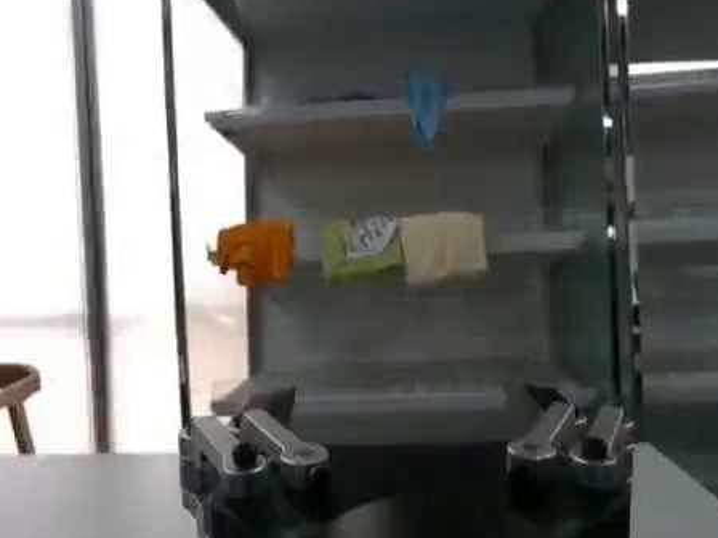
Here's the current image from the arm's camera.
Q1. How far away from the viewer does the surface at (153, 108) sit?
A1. The camera is 198.9 cm from the surface at (153, 108).

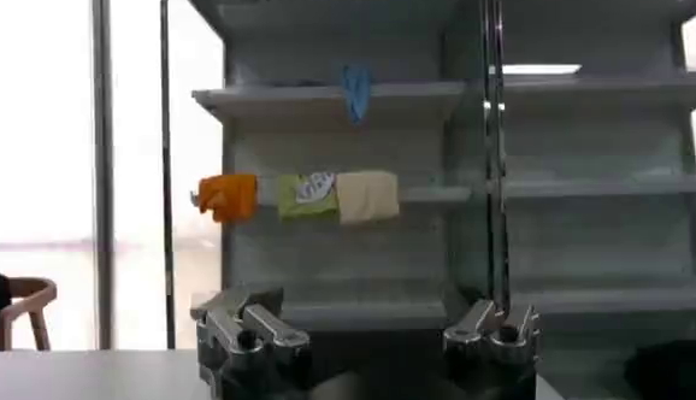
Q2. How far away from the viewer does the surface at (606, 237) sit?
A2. The camera is 156.1 cm from the surface at (606, 237).

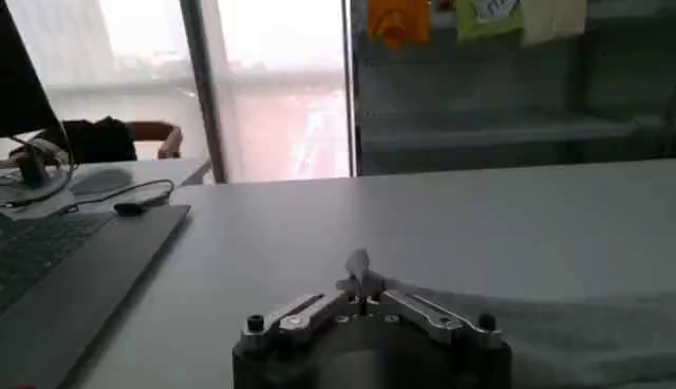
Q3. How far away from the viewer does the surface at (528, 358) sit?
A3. The camera is 24.2 cm from the surface at (528, 358).

